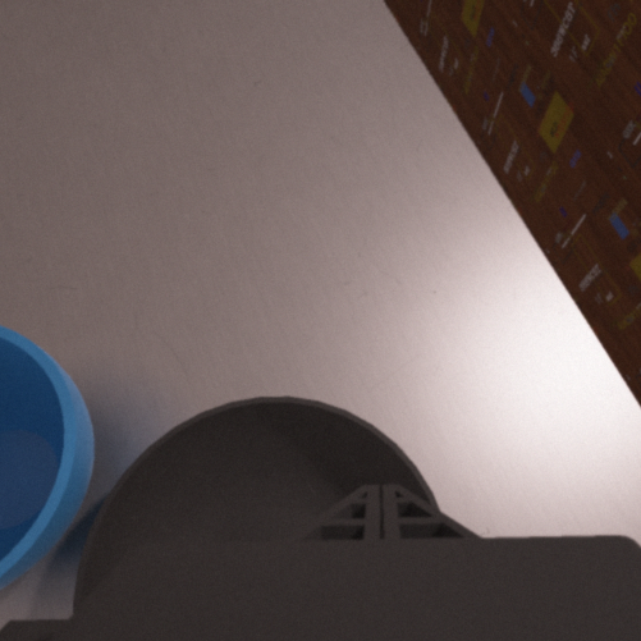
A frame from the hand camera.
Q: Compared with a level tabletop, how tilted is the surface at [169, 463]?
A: 61 deg
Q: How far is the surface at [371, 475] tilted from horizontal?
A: 49 deg
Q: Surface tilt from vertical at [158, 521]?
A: 43 deg
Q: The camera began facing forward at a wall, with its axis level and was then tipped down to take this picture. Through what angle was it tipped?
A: 67 deg
